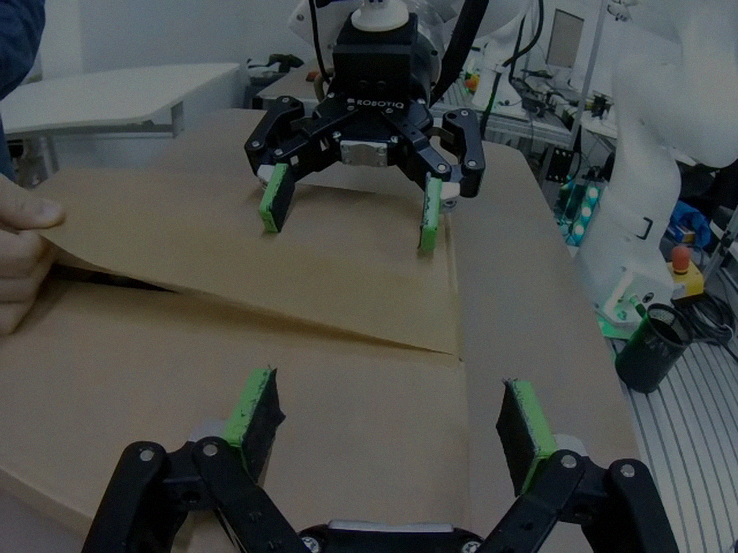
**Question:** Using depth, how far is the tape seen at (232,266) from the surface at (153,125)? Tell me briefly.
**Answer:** 38.2 in

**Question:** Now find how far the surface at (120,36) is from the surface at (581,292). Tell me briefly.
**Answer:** About 81.9 in apart.

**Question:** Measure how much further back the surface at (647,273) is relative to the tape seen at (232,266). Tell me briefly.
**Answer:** Looks like 12.8 in.

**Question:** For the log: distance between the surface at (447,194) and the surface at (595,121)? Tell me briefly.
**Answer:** Somewhere around 64.7 in.

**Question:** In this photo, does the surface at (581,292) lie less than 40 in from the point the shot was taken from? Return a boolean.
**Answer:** True

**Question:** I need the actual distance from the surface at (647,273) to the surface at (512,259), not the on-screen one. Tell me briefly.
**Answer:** ~11.1 in

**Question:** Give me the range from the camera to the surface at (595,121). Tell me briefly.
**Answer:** About 57.8 in.

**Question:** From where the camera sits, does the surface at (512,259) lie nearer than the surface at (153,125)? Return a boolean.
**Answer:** True

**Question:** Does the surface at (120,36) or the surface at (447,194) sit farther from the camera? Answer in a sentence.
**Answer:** The surface at (120,36) is further.

